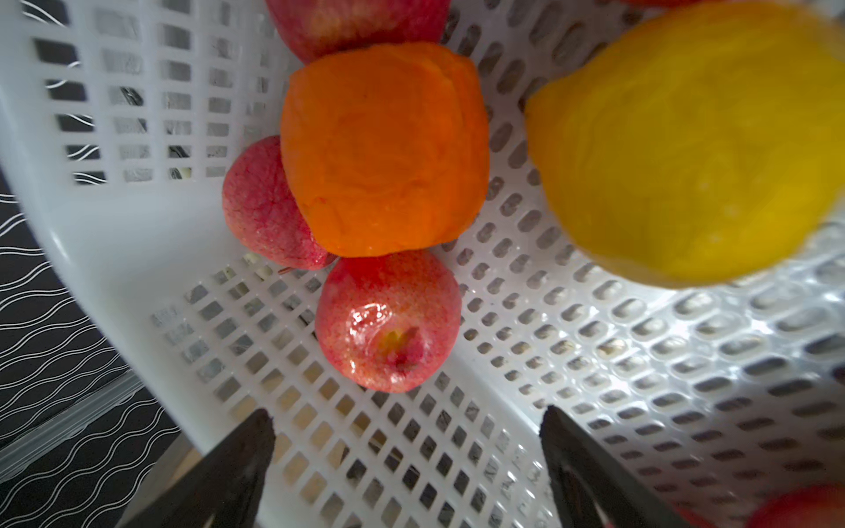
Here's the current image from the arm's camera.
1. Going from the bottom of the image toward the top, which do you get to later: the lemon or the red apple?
The lemon.
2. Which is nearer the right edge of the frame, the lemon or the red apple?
The lemon.
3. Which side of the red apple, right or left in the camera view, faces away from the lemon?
Left.
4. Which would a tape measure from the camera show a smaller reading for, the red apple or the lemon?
The lemon.
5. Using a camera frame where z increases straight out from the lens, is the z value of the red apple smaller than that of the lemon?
No.
